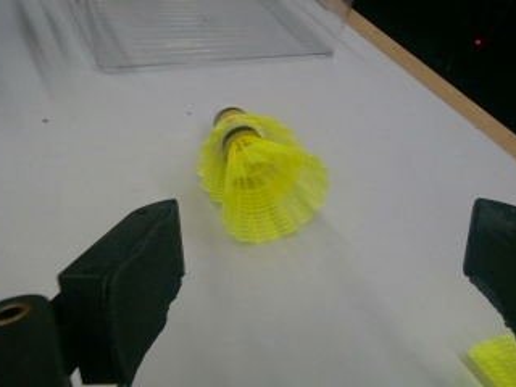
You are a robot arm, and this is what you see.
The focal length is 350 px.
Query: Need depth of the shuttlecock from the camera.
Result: That's 22.8cm.
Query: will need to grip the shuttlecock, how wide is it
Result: 8.2cm or so.
